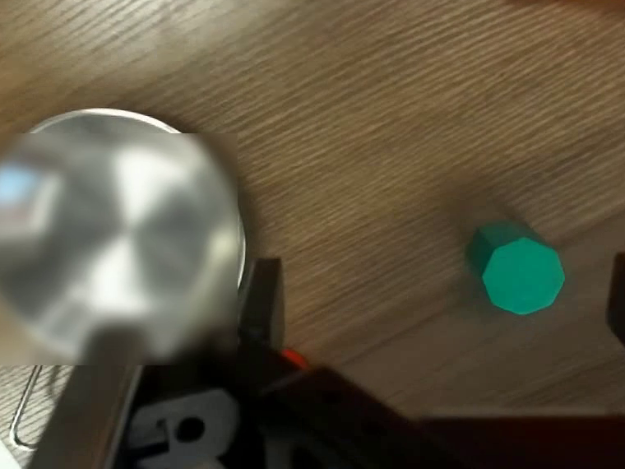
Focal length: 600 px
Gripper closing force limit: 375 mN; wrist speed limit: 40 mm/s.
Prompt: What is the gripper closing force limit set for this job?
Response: 375 mN

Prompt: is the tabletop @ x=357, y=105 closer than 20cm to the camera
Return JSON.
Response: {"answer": false}

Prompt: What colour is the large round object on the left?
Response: The large round object is silver.

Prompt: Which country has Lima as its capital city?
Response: Peru

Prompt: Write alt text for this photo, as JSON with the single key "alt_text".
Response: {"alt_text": "Wrist camera view of a wooden surface with a round shiny metal object and a small green block, with dark gripper parts at the edges."}

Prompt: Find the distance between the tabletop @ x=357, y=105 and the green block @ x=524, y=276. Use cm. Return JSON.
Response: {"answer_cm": 12.2}

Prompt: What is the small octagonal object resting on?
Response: A wooden surface

